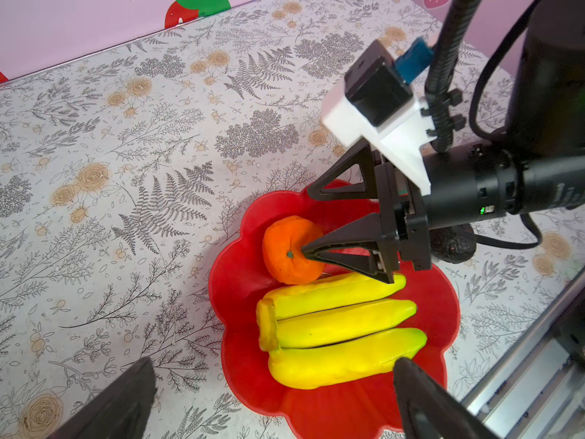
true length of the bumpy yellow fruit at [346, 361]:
5.9 inches
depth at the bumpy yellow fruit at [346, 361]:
9.0 inches
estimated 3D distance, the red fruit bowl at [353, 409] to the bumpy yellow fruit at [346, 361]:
1.5 inches
